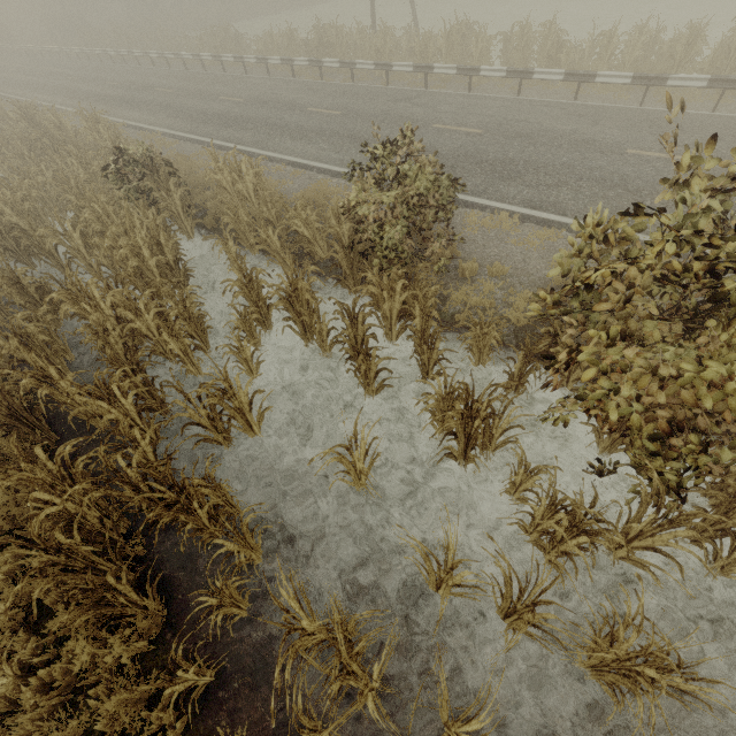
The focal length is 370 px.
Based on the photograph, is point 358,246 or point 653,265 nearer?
point 653,265

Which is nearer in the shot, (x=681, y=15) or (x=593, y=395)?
(x=593, y=395)

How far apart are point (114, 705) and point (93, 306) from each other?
586 centimetres

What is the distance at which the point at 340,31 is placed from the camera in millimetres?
18078

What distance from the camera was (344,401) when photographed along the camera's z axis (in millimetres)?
6469

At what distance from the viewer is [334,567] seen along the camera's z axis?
15.7 feet

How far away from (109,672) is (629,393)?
20.9 ft

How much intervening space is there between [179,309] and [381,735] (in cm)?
647

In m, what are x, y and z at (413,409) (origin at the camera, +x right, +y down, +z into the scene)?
(0.77, 0.71, 6.22)

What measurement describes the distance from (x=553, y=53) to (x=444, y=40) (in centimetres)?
425

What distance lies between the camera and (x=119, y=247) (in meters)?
7.71

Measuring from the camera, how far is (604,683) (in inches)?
151

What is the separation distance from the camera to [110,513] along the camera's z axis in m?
5.02

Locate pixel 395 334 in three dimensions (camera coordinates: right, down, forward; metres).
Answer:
(0.51, -0.64, 6.91)

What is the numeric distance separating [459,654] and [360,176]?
717 cm

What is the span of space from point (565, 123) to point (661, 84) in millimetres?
3019

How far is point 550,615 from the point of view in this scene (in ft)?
9.94

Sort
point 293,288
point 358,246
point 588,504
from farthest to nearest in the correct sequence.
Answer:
point 358,246 > point 293,288 > point 588,504

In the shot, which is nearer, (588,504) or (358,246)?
(588,504)

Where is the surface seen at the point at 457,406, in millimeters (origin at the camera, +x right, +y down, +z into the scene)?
(1034, 447, 4270)

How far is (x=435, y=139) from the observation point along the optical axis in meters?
11.6

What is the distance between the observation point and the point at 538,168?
9664mm

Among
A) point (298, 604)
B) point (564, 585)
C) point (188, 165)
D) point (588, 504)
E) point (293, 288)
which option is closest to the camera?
point (298, 604)
